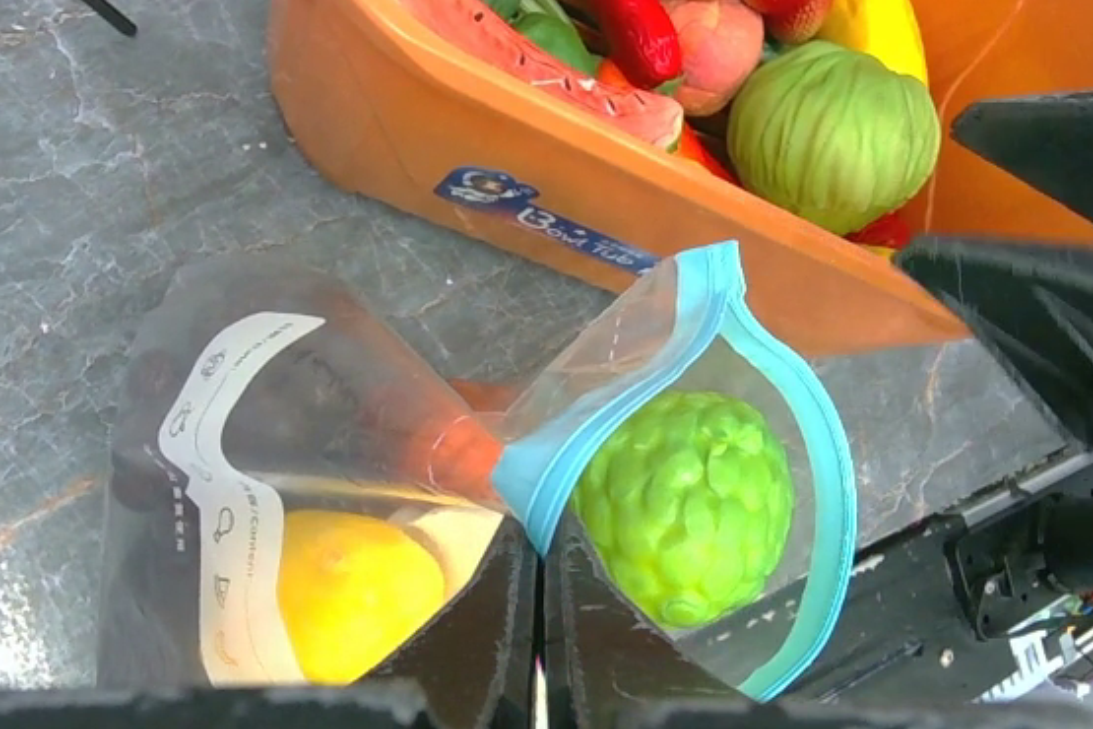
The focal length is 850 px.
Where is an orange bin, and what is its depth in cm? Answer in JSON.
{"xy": [408, 117], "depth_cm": 28.4}
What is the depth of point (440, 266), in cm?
41.4
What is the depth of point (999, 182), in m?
0.45
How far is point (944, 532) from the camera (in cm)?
54.5
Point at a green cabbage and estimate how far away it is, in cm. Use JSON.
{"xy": [832, 136], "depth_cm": 37.3}
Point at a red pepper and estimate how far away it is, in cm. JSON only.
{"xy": [635, 24], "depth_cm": 37.8}
